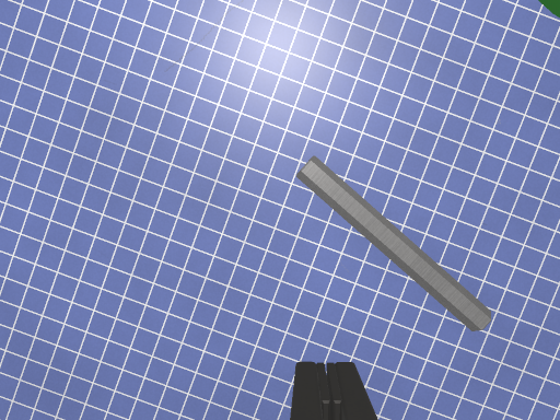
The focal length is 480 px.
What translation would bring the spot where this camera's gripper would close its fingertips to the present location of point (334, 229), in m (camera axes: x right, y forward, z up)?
(0.007, 0.041, 0.039)

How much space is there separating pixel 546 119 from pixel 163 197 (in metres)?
0.138

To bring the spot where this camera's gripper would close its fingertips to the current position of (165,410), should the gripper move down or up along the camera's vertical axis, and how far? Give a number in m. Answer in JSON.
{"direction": "down", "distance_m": 0.028}

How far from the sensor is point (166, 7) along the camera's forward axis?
0.167m

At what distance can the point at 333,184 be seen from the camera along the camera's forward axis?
162 millimetres

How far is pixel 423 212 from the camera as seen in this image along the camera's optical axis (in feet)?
0.559

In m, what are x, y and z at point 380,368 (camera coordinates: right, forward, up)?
(0.037, 0.174, -0.058)

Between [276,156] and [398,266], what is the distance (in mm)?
58

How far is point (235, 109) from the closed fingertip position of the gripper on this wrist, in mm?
95

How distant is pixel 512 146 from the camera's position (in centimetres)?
16.9

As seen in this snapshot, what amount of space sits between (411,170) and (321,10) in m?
0.065

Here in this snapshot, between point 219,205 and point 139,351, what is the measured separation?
0.202ft

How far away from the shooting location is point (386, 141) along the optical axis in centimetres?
16.9

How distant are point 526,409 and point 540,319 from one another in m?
0.034

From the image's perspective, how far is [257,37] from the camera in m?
0.168

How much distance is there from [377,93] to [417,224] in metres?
0.049

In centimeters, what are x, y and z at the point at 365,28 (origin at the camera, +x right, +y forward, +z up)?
(3.0, 16.7, 6.3)

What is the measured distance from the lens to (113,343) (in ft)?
0.573

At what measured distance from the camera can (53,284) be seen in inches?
6.84

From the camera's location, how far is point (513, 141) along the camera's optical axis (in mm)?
169

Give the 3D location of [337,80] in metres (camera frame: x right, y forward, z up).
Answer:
(0.020, 0.168, 0.046)
